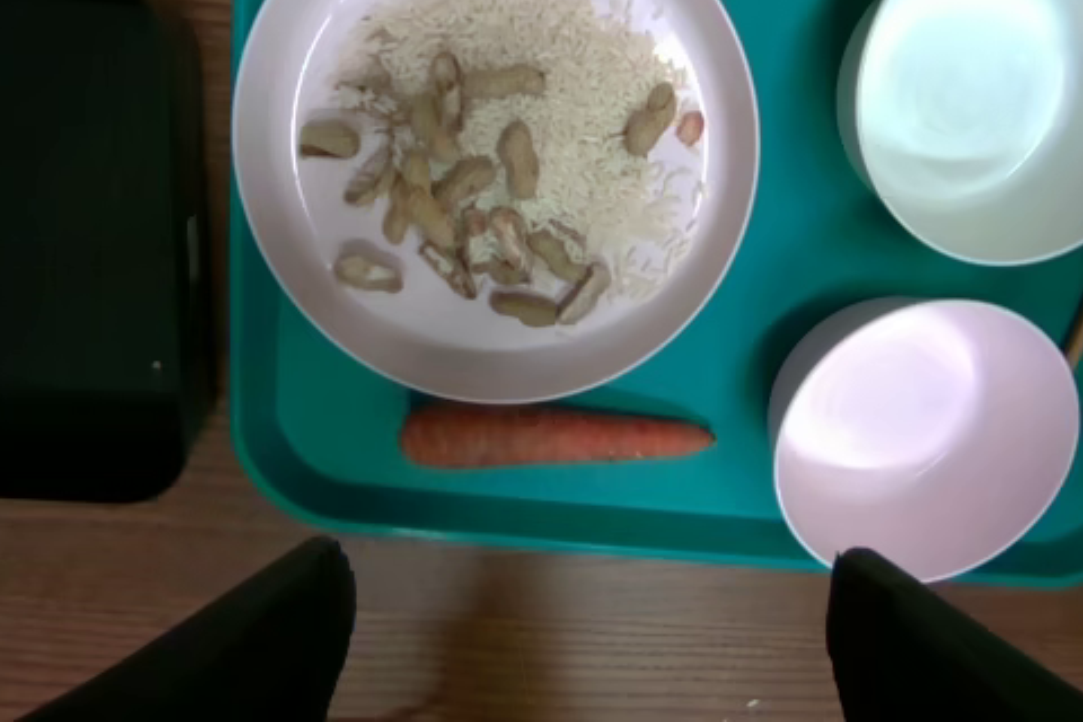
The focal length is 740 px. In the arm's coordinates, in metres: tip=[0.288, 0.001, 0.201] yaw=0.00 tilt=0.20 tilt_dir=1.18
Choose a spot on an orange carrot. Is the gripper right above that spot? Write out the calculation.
Orange carrot: pixel (459, 436)
Going straight down, the gripper lands at: (551, 271)
Offset right in the picture ≈ -0.036 m
Offset up in the picture ≈ -0.062 m
Picture right, in the arm's axes = (cos(yaw), sin(yaw)) = (cos(0.00), sin(0.00)) = (1.000, 0.000)
Picture up, in the arm's axes = (-sin(yaw), cos(yaw)) = (0.000, 1.000)
Move = offset right × picture right + offset up × picture up = -0.036 × (1.000, 0.000) + (-0.062) × (0.000, 1.000) = (-0.036, -0.062) m
New position = tip + move = (0.288, 0.001) + (-0.036, -0.062) = (0.252, -0.061) m
Distance to move = √((-0.036)² + (-0.062)²) = 0.072 m
Lined up (within 0.02 m)? 0.072 ≥ 0.02, so no
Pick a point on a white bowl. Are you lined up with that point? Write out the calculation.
White bowl: pixel (923, 393)
Going straight down, the gripper lands at: (551, 271)
Offset right in the picture ≈ 0.162 m
Offset up in the picture ≈ -0.056 m
Picture right, in the arm's axes = (cos(yaw), sin(yaw)) = (cos(0.00), sin(0.00)) = (1.000, 0.000)
Picture up, in the arm's axes = (-sin(yaw), cos(yaw)) = (0.000, 1.000)
Move = offset right × picture right + offset up × picture up = 0.162 × (1.000, 0.000) + (-0.056) × (0.000, 1.000) = (0.162, -0.056) m
New position = tip + move = (0.288, 0.001) + (0.162, -0.056) = (0.450, -0.055) m
Distance to move = √(0.162² + (-0.056)²) = 0.171 m
Lined up (within 0.02 m)? 0.171 ≥ 0.02, so no
